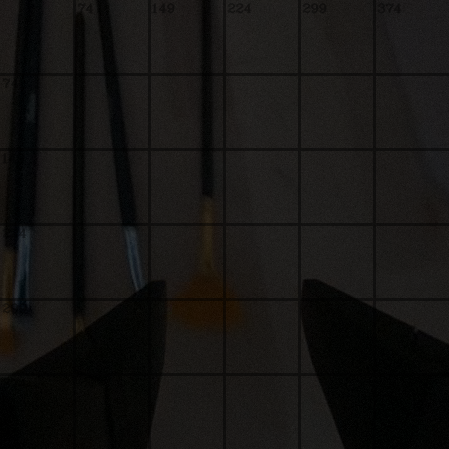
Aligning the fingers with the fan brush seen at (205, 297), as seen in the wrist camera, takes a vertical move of 29 millimetres down.
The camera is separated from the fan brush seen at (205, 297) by 166 millimetres.
